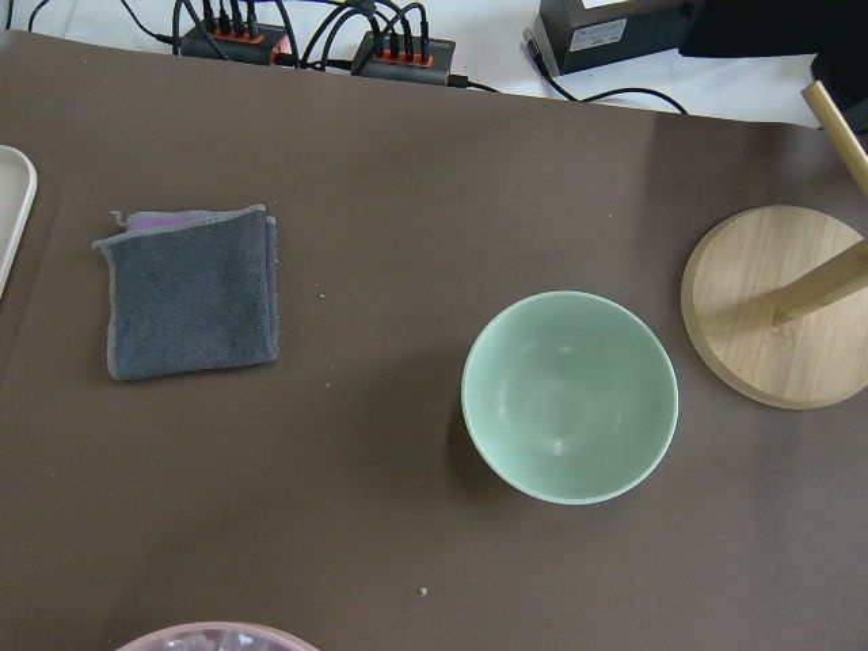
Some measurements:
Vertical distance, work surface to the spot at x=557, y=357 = 19 millimetres
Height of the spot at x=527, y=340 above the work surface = 31 millimetres
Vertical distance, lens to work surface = 450 millimetres
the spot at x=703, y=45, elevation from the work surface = 42 millimetres
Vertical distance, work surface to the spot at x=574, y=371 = 16 millimetres
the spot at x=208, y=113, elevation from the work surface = 0 millimetres
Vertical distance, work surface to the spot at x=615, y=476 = 46 millimetres
